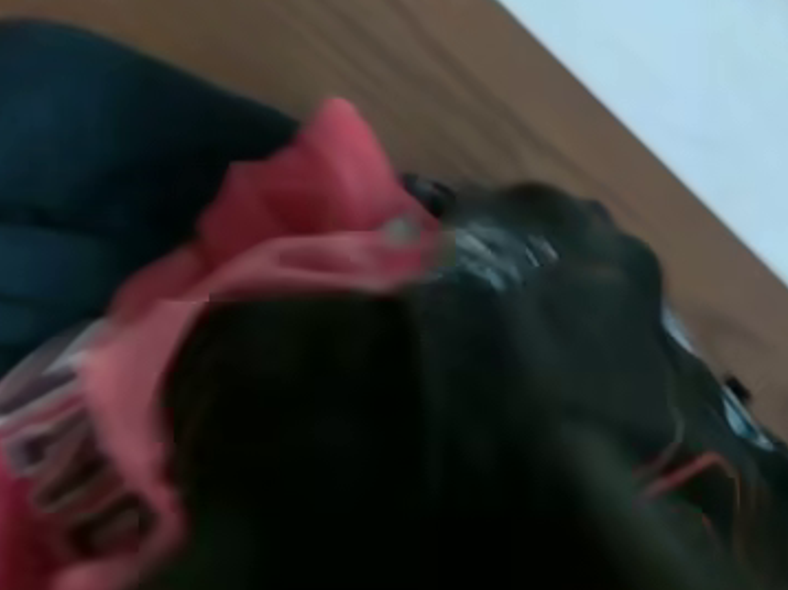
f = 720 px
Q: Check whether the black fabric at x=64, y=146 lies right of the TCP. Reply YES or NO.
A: NO
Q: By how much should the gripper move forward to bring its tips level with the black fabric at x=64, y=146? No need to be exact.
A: roughly 0.15 m
